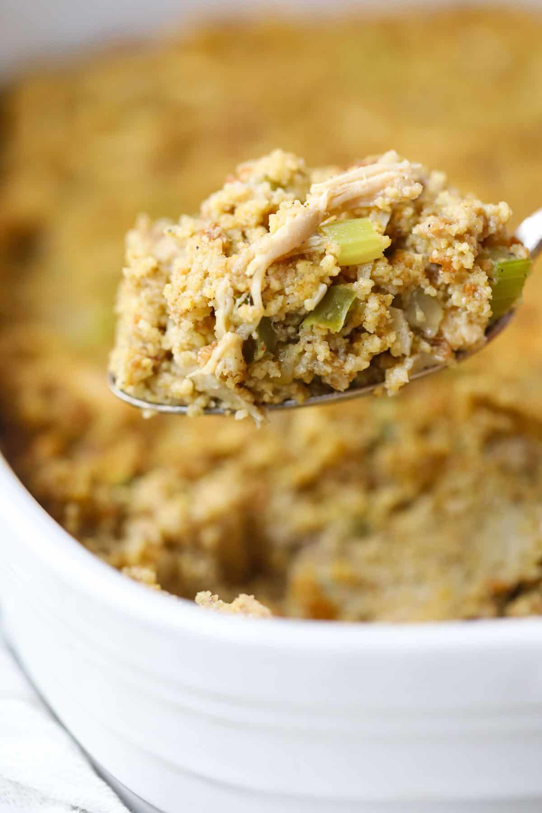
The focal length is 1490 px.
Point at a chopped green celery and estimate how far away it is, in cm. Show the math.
Pixel: (506, 278)
Edge pixels: (501, 315), (508, 249)
Size in the image = √((508 − 501)² + (315 − 249)²) = 66 px
True size ≈ 1.4 cm
Depth = focal length × true size / size in the image = 1490 × 1.4 / 66 = 31.6 cm
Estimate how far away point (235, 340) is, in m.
0.297
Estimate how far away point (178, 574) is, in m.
0.370
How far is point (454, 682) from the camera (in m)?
0.266
